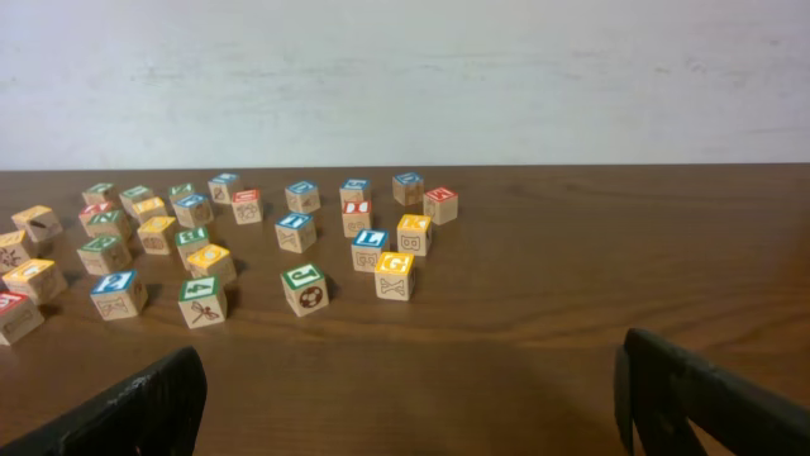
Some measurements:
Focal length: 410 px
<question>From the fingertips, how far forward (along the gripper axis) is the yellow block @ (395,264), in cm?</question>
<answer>Roughly 24.0 centimeters.</answer>
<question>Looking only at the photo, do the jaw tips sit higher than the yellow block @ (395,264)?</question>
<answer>No.</answer>
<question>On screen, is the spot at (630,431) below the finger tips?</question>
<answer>Yes.</answer>
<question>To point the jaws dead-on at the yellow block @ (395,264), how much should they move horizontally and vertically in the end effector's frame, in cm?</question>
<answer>It's 0.7 centimeters left and 10.7 centimeters down in the gripper's frame.</answer>
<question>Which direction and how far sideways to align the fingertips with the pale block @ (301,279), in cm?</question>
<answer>Estimate: 8.5 centimeters left.</answer>
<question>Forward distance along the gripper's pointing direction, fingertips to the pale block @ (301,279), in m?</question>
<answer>Approx. 0.224 meters.</answer>
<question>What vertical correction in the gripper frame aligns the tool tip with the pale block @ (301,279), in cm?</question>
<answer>The TCP, moving up or down in gripper coordinates to center on the pale block @ (301,279), needs to go 11.3 centimeters down.</answer>
